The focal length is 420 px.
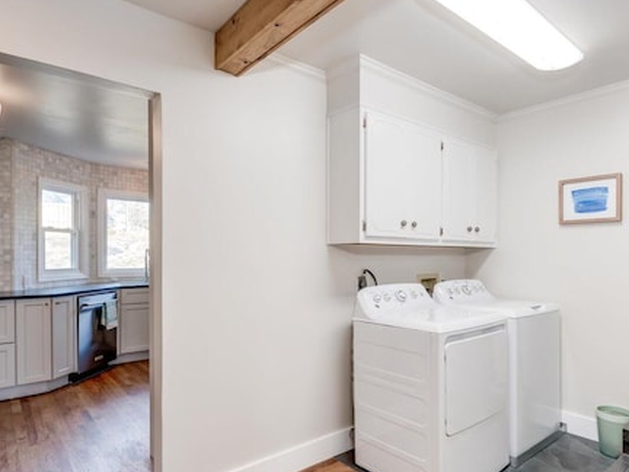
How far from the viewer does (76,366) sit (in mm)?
4410

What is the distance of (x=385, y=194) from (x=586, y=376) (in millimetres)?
1928

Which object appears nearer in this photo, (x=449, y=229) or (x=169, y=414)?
(x=169, y=414)

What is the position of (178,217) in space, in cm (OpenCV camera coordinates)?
(-65, -8, 213)

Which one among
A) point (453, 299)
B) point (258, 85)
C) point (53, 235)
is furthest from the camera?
point (53, 235)

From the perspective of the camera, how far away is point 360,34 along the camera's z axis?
2204mm

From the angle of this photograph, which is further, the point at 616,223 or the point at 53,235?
the point at 53,235

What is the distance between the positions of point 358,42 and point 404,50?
0.26 meters

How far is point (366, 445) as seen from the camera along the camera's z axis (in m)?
2.39

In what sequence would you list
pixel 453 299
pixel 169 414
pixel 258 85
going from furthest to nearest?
pixel 453 299 > pixel 258 85 > pixel 169 414

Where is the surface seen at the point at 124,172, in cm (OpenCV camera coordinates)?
(-247, -82, 588)

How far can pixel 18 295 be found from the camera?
4.12m

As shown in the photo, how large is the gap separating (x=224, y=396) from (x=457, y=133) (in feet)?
7.71

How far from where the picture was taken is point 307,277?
258 cm

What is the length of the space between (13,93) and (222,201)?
2.25 m

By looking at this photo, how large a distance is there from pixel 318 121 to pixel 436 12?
3.08 feet

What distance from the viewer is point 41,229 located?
4937 millimetres

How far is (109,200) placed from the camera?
5707mm

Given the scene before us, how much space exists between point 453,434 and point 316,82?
7.15 ft

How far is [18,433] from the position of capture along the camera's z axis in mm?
3204

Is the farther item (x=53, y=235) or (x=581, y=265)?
(x=53, y=235)

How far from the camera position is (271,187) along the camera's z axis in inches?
96.5

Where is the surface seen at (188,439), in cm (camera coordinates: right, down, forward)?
(-62, 102, 211)
